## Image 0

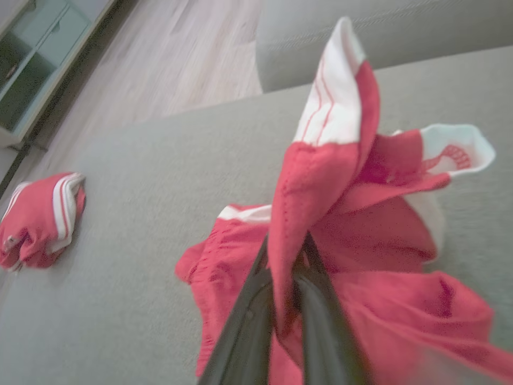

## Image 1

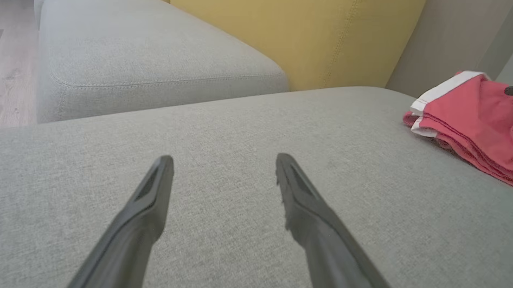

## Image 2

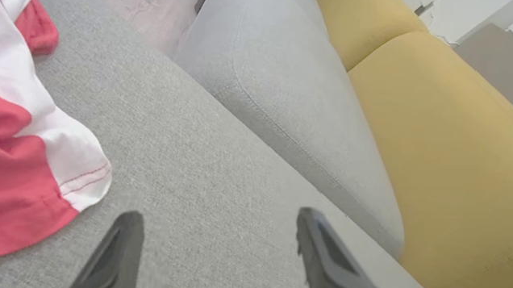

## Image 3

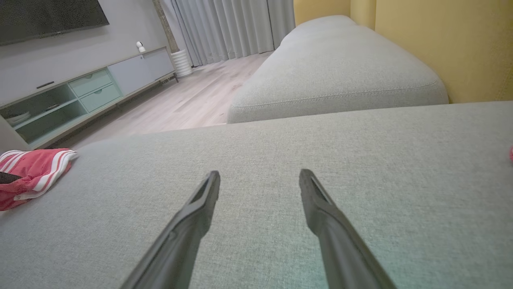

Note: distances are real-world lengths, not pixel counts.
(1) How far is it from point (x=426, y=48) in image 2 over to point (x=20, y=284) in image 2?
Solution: It's about 1.56 m.
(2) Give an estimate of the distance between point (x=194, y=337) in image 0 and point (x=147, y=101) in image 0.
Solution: Around 1.38 m.
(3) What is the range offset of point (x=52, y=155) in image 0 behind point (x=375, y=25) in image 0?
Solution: by 1.32 m
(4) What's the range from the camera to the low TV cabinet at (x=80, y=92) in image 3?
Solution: Its depth is about 1.73 m.
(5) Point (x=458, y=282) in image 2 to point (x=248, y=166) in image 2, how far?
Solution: Roughly 0.64 m.
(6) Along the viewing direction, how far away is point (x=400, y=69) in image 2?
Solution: It's about 1.48 m away.
